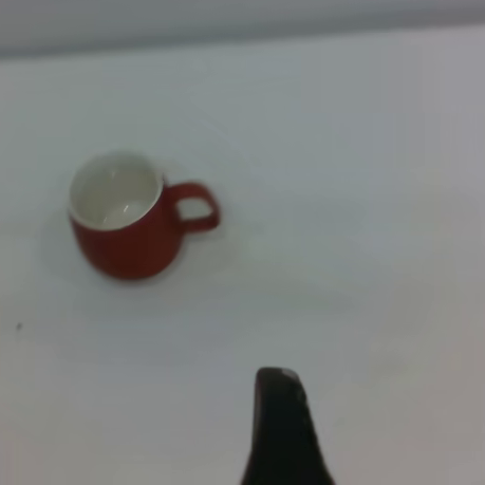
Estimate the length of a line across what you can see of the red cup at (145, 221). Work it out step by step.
Physical size ≈ 10.2 cm
Edge pixels: (94, 158), (174, 257)
Size in pixels = √((174 - 94)² + (257 - 158)²) = 127 px
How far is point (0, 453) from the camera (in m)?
0.467
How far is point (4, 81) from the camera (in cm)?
67.1
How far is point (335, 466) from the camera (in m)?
0.418
